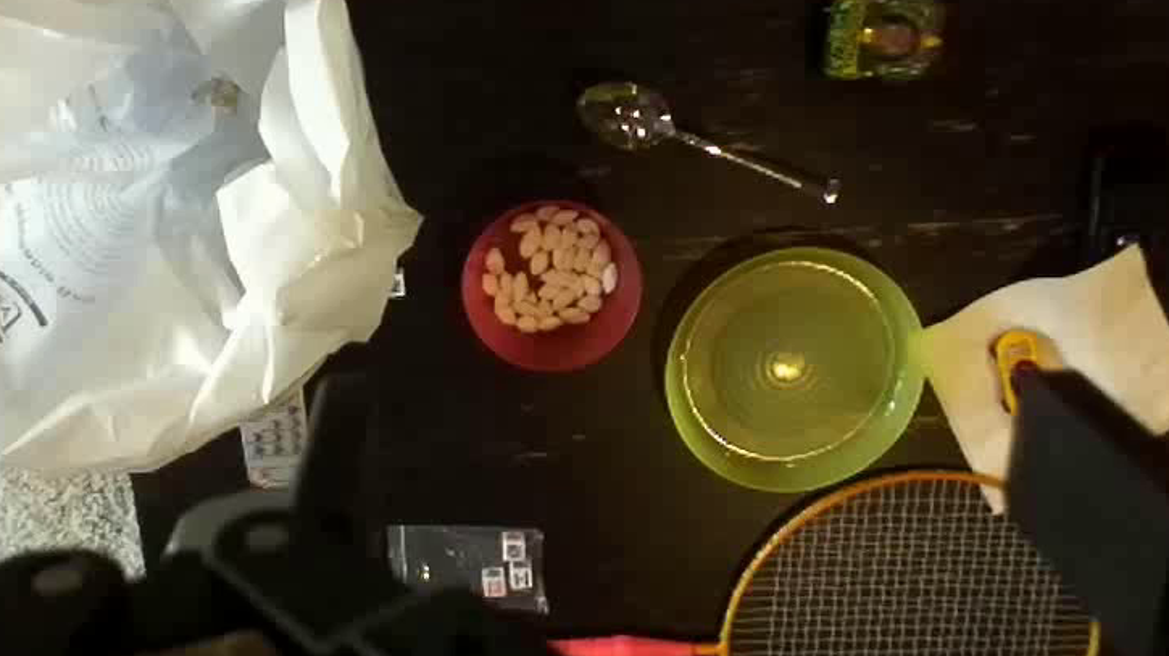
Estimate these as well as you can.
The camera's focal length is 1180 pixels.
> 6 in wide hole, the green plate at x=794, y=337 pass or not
No.
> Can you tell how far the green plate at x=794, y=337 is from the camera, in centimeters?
84.9 cm.
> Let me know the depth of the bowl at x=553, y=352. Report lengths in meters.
0.850 m.
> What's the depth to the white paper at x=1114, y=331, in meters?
0.847 m.
